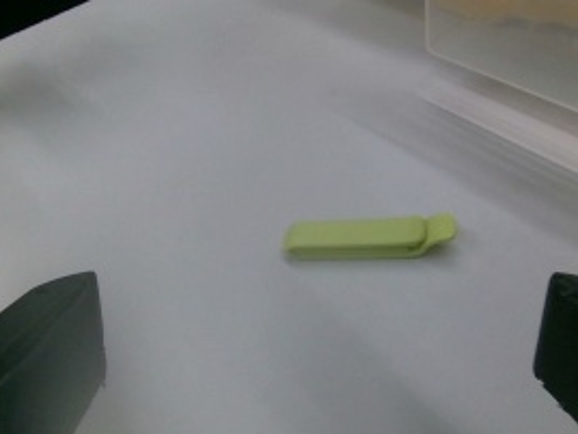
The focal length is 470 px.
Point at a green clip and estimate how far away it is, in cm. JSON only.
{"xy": [372, 234], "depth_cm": 18.2}
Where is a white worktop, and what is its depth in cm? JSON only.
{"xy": [175, 130], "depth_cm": 27.4}
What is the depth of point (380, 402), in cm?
15.1
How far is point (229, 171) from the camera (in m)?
0.24
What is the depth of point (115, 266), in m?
0.21
